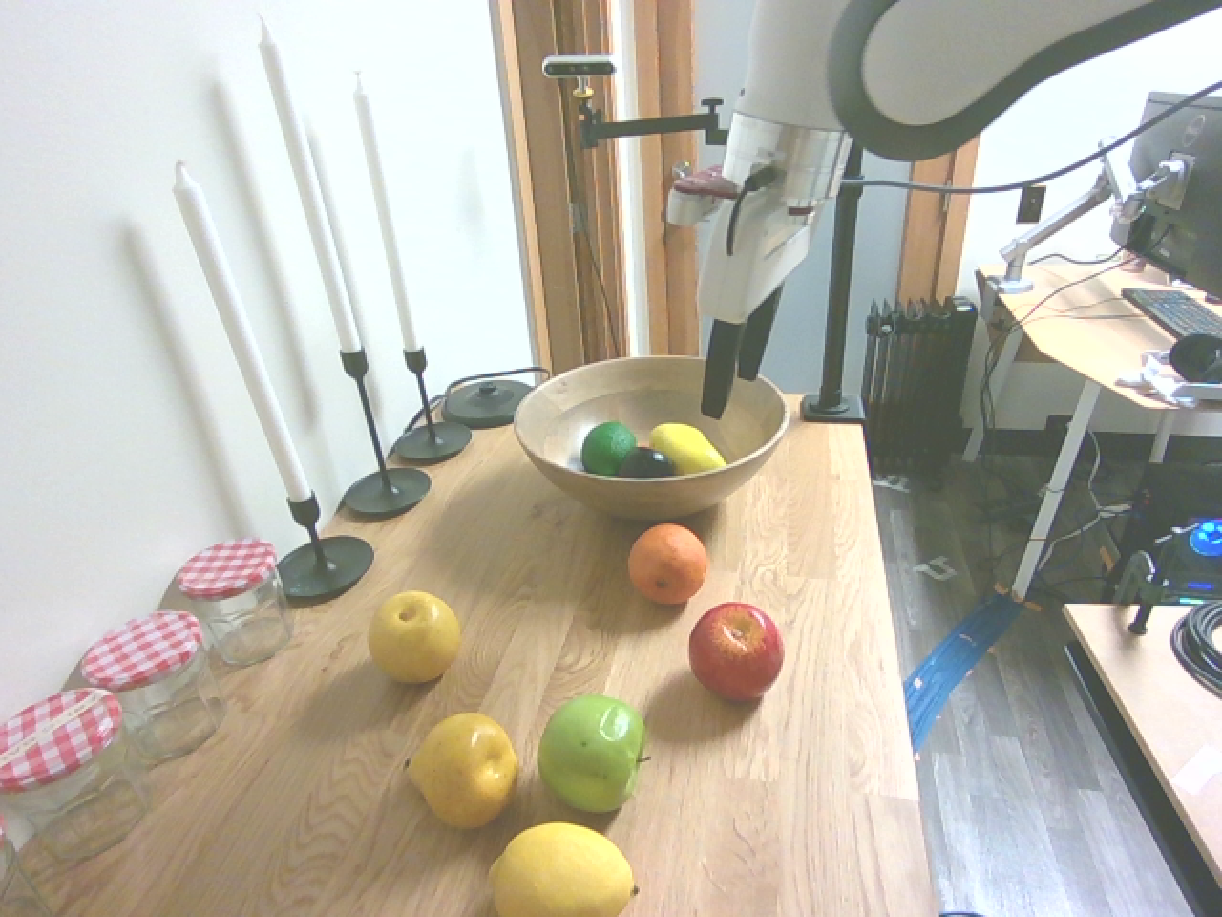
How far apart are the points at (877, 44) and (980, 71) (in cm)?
5.3
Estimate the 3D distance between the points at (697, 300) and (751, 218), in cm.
6.5
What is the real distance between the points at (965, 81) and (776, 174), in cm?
15.3
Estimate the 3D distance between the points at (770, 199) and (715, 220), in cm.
5.3
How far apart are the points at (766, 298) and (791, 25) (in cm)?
21.9
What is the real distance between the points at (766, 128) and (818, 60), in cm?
5.0
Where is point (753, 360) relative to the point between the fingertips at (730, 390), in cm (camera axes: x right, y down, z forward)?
2.4, -2.9, 2.1
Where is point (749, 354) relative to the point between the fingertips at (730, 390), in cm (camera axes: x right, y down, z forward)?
2.0, -3.4, 2.0
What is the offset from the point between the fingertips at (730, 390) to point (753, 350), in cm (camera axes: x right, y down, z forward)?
2.3, -3.7, 1.7
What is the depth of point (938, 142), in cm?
41.1
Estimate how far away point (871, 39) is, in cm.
39.6
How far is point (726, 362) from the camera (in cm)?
58.7
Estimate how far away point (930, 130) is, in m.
0.405
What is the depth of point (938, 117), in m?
0.399
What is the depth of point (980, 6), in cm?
37.3
